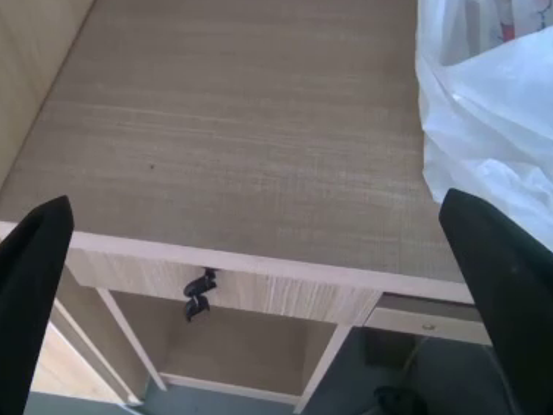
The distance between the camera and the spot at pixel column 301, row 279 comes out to 40.1 centimetres.
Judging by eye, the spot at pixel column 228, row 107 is 42.7 centimetres from the camera.
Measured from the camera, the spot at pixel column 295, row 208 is 37.4 centimetres away.
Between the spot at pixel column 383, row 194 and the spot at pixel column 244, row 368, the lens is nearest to the spot at pixel column 383, row 194.
